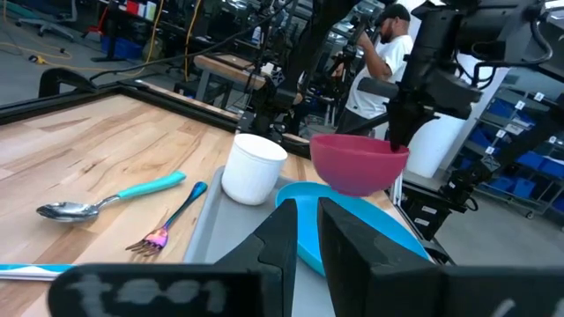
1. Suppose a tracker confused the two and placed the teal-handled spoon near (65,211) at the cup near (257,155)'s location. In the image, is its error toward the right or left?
Right.
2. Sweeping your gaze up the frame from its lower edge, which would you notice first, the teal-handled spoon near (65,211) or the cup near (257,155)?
The teal-handled spoon.
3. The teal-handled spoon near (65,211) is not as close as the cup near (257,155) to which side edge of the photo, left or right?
Right.
